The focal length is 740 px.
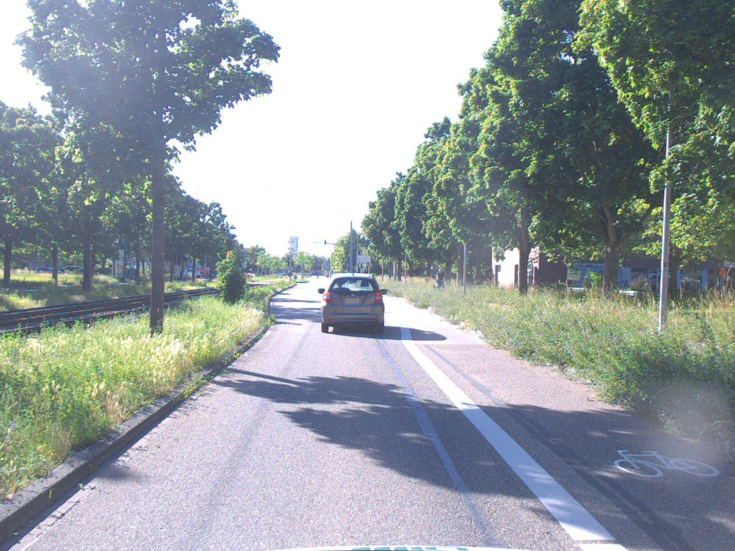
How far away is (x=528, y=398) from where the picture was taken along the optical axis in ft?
30.0

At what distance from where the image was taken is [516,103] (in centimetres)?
2396

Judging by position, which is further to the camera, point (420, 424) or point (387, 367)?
point (387, 367)

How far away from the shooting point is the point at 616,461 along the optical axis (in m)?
6.18

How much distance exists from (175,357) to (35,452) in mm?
4590

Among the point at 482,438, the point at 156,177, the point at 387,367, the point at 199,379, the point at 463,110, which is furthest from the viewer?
the point at 463,110

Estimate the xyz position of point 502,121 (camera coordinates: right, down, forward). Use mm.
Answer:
(4455, -4839, 24423)

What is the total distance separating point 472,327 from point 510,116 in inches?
321

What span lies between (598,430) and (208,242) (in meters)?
72.5

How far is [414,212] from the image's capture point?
60.1m

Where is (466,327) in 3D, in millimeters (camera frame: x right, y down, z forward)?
(2687, 1333, 20124)

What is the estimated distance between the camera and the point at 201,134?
1425cm

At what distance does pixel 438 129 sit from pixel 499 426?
5553 cm

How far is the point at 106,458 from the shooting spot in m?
5.93

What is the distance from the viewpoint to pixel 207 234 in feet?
251

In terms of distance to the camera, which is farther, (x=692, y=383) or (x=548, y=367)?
(x=548, y=367)

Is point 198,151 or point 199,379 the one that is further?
point 198,151

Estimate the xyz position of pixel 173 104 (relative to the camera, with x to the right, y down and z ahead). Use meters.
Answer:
(-3.48, -2.93, 13.32)

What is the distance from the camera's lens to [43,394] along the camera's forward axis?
21.5 feet

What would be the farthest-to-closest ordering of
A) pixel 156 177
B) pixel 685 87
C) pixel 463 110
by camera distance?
pixel 463 110
pixel 685 87
pixel 156 177

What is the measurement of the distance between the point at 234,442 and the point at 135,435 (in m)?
0.91

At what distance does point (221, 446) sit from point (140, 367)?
9.21ft

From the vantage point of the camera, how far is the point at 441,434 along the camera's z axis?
280 inches
